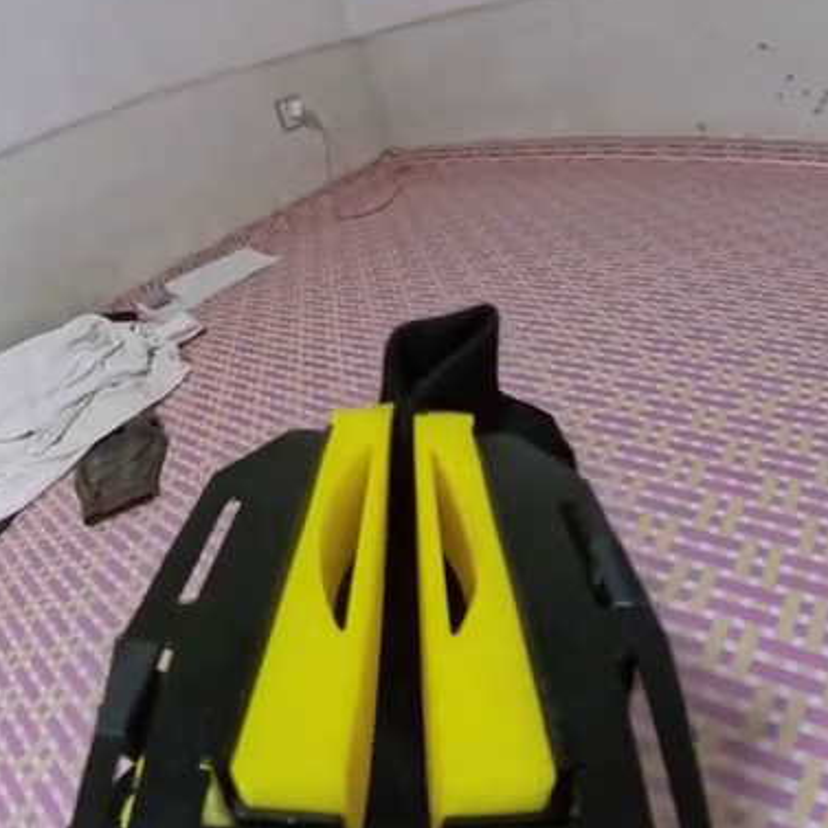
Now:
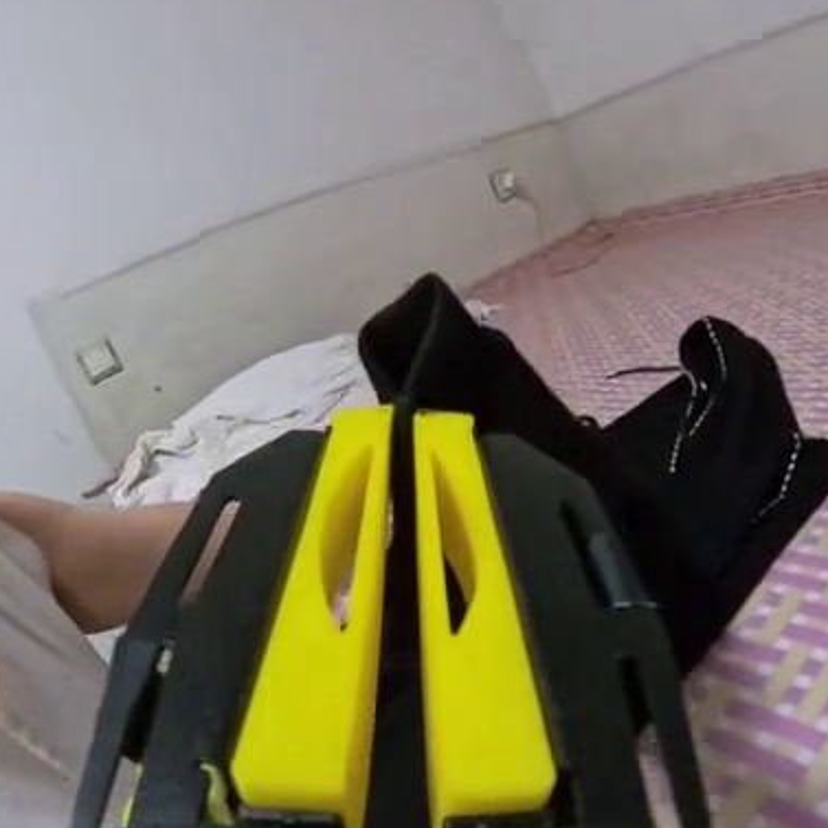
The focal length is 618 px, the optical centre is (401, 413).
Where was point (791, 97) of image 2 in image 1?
[623, 53]
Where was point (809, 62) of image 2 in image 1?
[650, 20]
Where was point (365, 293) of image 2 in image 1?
[127, 242]
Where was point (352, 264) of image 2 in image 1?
[111, 209]
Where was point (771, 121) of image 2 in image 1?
[597, 75]
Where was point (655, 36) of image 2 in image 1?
out of view
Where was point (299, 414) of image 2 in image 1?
[46, 427]
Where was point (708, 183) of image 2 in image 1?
[517, 128]
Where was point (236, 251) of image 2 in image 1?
out of view
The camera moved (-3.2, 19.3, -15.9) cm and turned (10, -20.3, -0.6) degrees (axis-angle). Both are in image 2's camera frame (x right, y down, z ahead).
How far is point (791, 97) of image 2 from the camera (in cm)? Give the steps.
In image 1: (623, 53)
Lens distortion: too large to triangulate
Estimated depth ≈ 142.7 cm
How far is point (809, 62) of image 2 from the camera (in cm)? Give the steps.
In image 1: (650, 20)
Lens distortion: too large to triangulate
Estimated depth ≈ 132.3 cm
